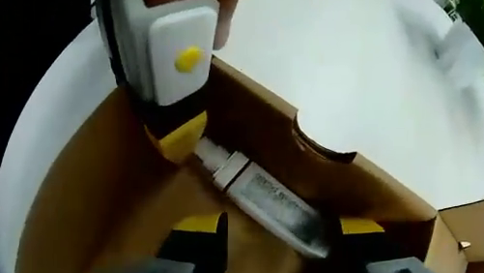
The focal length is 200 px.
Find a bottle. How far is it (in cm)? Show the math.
Position in the image: (256, 192)
Opposite edges: (250, 215), (277, 180)
Size in the image = √((277 - 250)² + (215 - 180)²) = 44 px
Physical size ≈ 2.8 cm
Depth = focal length · physical size / size in the image = 200 · 2.8 / 44 = 12.7 cm
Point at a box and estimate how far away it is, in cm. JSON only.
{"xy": [110, 201], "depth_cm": 9.2}
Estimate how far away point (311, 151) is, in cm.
9.1
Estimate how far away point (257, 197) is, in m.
0.121
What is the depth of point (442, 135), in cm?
25.5
